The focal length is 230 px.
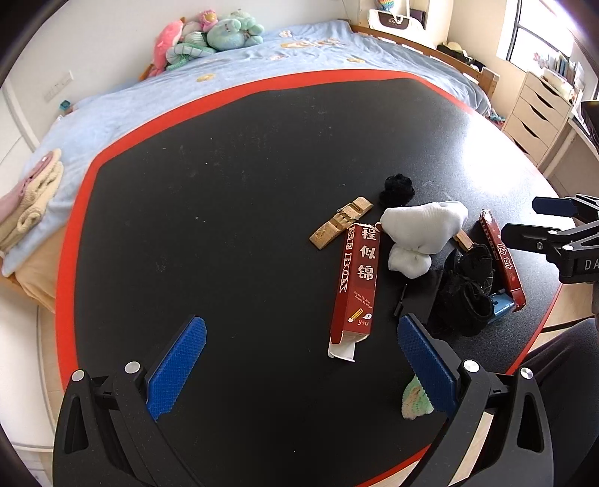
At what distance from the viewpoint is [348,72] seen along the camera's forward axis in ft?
1.141

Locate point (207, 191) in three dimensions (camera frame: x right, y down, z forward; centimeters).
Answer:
(-8.7, -5.7, 19.4)

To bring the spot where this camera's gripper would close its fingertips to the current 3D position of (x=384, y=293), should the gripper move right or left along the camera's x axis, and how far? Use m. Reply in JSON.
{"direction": "right", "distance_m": 0.055}

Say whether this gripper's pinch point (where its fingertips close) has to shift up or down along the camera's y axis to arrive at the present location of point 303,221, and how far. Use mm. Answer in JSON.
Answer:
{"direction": "up", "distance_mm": 60}

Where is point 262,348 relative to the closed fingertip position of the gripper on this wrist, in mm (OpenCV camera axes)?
(-24, 23, 1)

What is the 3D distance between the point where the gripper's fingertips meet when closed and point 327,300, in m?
0.023

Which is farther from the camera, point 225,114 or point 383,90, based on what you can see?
point 383,90

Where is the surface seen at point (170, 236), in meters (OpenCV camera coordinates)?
(-0.111, -0.015, 0.172)

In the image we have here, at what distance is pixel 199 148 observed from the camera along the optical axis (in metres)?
0.229

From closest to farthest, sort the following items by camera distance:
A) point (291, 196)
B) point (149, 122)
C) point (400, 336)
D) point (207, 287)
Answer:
1. point (400, 336)
2. point (207, 287)
3. point (291, 196)
4. point (149, 122)

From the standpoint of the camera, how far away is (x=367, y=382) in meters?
0.120

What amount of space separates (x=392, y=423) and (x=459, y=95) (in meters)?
0.902

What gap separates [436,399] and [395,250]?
9.6cm

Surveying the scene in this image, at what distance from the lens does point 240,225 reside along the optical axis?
0.175m

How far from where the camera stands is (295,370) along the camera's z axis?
12.5cm

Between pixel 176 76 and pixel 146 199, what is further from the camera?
pixel 176 76

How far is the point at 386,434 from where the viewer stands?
102mm

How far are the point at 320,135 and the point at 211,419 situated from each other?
0.273 m

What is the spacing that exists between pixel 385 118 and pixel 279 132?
5.53 inches

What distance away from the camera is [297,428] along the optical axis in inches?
4.23

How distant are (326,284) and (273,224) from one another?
61 mm

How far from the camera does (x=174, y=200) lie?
0.192 metres

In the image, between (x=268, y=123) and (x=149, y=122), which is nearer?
(x=268, y=123)

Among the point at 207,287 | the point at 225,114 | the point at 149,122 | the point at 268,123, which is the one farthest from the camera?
the point at 149,122

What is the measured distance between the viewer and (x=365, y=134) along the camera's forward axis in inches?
9.09

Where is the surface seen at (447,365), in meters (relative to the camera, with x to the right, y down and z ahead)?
(0.054, 0.041, 0.066)

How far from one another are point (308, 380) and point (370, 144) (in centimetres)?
22.8
